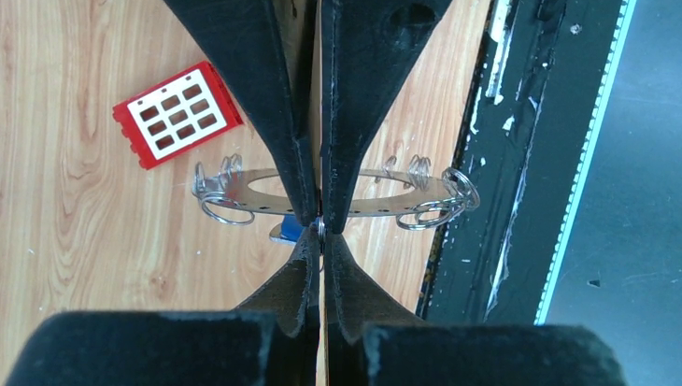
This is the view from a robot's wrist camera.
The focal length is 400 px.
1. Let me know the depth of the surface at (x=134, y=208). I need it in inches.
15.9 inches from the camera.
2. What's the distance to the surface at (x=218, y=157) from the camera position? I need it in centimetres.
Approximately 39.9 centimetres.
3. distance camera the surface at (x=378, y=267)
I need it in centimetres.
Roughly 42.8 centimetres.
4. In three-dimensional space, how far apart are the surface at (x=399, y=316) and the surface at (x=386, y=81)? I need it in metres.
0.044 metres or so.
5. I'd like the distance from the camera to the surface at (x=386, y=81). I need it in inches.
About 3.0 inches.
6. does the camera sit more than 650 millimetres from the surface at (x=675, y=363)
no
